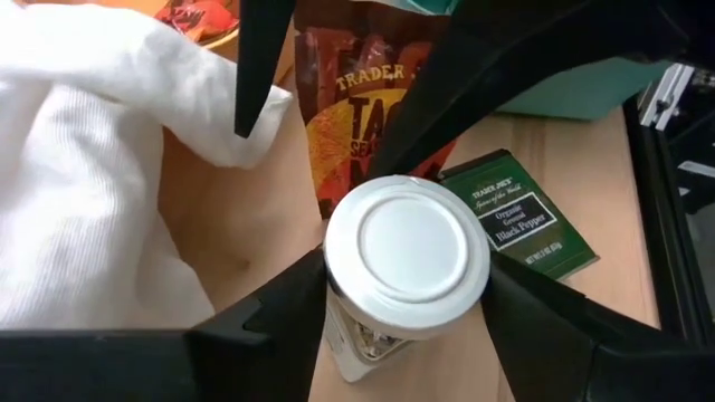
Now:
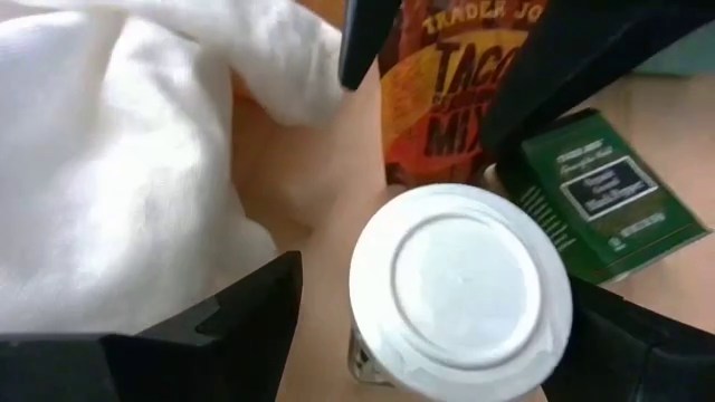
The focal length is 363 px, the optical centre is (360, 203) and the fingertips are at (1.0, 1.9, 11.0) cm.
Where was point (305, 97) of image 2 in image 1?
[232, 143]
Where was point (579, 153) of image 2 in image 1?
[492, 189]
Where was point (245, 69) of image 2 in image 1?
[169, 124]
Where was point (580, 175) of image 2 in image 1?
[492, 210]
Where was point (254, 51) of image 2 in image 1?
[177, 108]
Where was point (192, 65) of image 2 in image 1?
[114, 124]
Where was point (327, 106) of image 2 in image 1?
[254, 149]
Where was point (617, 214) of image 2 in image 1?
[522, 244]
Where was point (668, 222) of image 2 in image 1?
[565, 250]
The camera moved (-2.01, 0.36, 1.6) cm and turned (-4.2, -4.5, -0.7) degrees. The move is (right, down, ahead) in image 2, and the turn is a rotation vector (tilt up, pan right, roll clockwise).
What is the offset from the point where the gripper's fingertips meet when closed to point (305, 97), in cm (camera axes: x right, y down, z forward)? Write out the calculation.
Match in image 1: (232, 143)
Lens distortion: small
Without the rotation = (232, 143) rotated by (4.2, 4.5, 0.7) degrees = (263, 116)
Shift in x = 263 − 305 = -42 px
Pixels from centre = 263 − 360 = -97 px
Depth = (focal length × move right − pixels from centre × move ahead) ÷ shift = (363 × (-2.01) − (-97) × 1.6) ÷ (-42) = (-729.63 − (-155.2)) ÷ (-42) = -574.43 ÷ (-42) = 13.7 cm
Right of the camera = (x − centre x) × depth ÷ focal length = (305 − 360) × 13.7 ÷ 363 = -2.1 cm
Down from the camera = (y − centre y) × depth ÷ focal length = (97 − 203) × 13.7 ÷ 363 = -4.0 cm
From the fingertips = (right, down, depth) − fingertips = (-2.1, -4.0, 13.7) − (1.0, 1.9, 11.0) = (-3.1, -5.9, 2.7) cm
Between the fingers? no
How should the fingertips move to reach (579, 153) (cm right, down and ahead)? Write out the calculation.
Match in image 1: (492, 189)
Lens distortion: small
Without the rotation = (492, 189) rotated by (4.2, 4.5, 0.7) degrees = (526, 163)
Shift in x = 526 − 579 = -53 px
Pixels from centre = 526 − 360 = 166 px
Depth = (focal length × move right − pixels from centre × move ahead) ÷ shift = (363 × (-2.01) − 166 × 1.6) ÷ (-53) = (-729.63 − 265.6) ÷ (-53) = -995.23 ÷ (-53) = 18.8 cm
Right of the camera ≈ 11.5 cm
Down from the camera ≈ -2.6 cm
From the fingertips = (right, down, depth) − fingertips = (11.5, -2.6, 18.8) − (1.0, 1.9, 11.0) = (10.5, -4.5, 7.8) cm
Between the fingers? no
